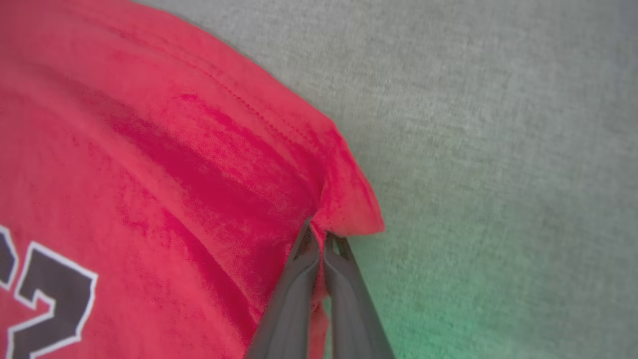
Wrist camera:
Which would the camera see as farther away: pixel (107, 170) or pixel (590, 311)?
Pixel (107, 170).
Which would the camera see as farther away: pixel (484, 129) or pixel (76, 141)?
Pixel (76, 141).
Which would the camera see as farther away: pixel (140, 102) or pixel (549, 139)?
Pixel (140, 102).
